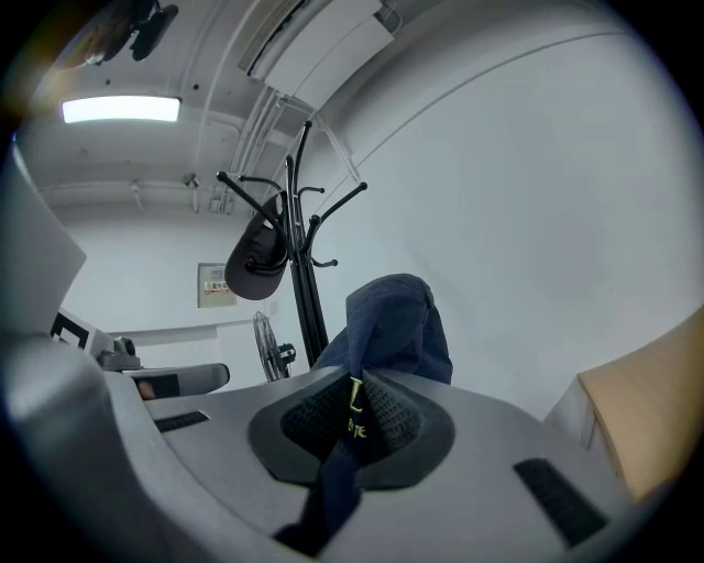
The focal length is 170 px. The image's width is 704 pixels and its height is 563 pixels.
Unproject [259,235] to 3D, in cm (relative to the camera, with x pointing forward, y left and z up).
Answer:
(41.2, 26.0, 12.6)

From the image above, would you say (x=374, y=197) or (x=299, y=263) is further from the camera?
(x=374, y=197)

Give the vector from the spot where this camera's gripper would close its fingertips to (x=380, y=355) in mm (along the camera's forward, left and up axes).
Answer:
(0, -25, 3)

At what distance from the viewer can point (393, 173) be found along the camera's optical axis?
0.841 m

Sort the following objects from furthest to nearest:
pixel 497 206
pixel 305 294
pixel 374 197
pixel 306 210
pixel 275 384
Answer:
1. pixel 306 210
2. pixel 374 197
3. pixel 497 206
4. pixel 305 294
5. pixel 275 384

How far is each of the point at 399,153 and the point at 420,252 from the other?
608 mm

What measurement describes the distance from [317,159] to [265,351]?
187.6 centimetres

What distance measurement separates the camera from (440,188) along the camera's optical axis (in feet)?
2.174

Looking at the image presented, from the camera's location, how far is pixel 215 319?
66.22 inches

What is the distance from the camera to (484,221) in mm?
543

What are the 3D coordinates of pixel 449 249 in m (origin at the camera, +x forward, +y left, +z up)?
(0.650, -0.408, 0.140)

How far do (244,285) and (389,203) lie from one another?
81.3cm

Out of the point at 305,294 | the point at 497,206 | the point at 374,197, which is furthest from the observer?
the point at 374,197

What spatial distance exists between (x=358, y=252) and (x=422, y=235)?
424 mm

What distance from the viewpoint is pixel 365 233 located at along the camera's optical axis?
0.990 m

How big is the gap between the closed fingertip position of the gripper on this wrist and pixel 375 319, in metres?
0.035

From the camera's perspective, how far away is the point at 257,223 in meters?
0.402

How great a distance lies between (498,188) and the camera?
1.603 ft

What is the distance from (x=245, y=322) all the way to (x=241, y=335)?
0.594 ft

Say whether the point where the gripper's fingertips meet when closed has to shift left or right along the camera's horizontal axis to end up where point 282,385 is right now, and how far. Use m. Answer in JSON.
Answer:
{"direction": "left", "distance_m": 0.030}

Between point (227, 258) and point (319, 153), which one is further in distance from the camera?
point (227, 258)

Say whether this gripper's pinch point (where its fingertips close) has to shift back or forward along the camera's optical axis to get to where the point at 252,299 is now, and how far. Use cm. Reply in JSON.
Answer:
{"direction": "forward", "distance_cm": 24.7}

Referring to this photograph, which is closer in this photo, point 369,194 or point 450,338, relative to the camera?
point 450,338

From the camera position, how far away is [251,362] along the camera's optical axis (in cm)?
179.7

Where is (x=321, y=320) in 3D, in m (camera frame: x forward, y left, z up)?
(0.355, 0.071, -0.085)

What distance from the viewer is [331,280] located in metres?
1.225

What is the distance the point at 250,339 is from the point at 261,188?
6.885ft
